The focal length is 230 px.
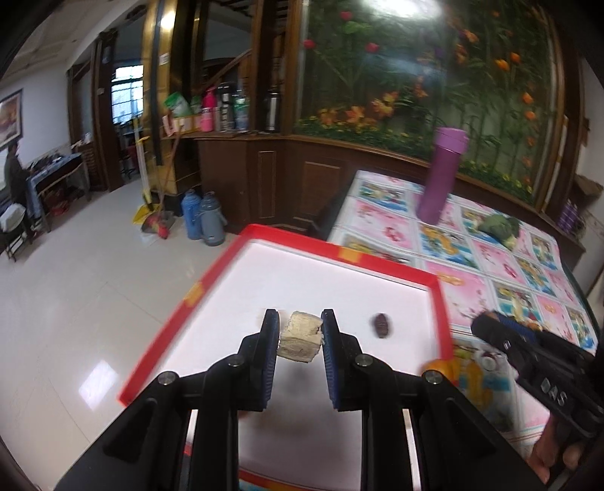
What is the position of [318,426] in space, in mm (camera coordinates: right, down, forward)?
(15, 132, 145)

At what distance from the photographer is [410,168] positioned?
1.158 meters

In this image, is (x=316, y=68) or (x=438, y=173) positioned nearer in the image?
(x=438, y=173)

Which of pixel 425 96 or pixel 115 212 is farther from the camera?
pixel 115 212

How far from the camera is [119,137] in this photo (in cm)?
240.3

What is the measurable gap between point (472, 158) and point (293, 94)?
1.165 metres

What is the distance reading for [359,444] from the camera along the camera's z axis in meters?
0.133

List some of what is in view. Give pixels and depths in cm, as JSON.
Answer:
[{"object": "pale beige chunk", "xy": [300, 336], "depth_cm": 10.8}, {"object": "dark date", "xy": [382, 326], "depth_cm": 21.4}, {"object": "red-rimmed tray", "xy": [340, 253], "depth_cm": 29.1}]

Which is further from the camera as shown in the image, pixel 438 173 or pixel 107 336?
pixel 107 336

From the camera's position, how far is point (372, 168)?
1.242 m

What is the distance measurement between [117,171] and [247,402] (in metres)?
3.805

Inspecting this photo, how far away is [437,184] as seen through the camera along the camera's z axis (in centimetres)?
40.7

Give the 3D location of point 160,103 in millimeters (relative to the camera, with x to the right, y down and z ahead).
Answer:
(-1118, -1218, 1321)

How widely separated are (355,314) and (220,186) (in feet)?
4.947

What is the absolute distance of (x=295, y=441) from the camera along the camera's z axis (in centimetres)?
13.3

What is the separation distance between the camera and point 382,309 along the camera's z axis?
248 millimetres

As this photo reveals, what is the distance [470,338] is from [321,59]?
1509 millimetres

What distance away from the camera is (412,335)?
22.2cm
